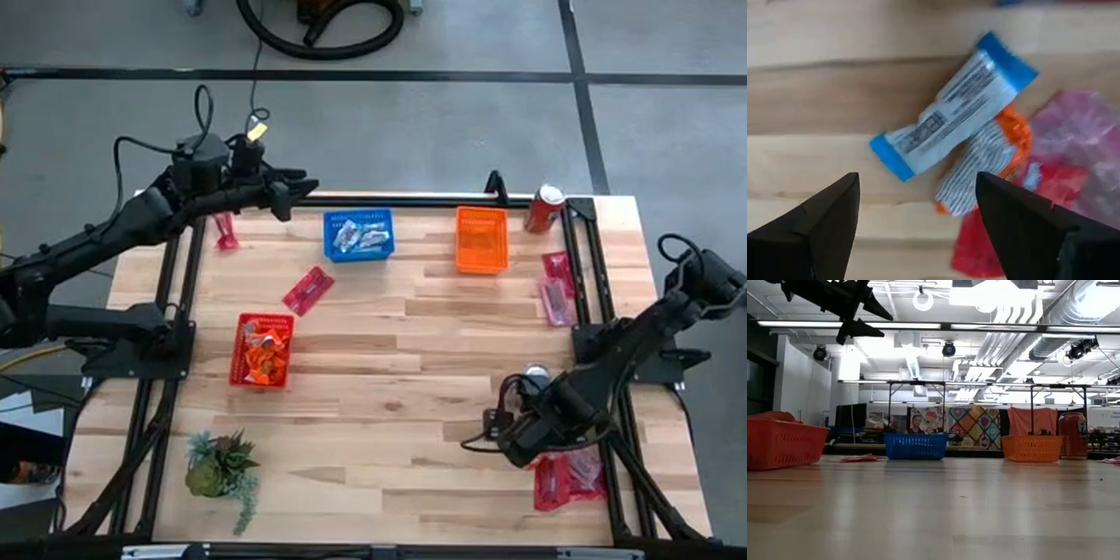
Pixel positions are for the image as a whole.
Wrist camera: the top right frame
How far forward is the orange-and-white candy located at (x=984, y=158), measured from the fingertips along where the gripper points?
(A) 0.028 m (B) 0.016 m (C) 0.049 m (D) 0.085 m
(A)
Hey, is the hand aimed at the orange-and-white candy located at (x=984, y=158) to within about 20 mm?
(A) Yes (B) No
(B)
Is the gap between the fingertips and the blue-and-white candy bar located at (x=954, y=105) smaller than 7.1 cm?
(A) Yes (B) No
(A)
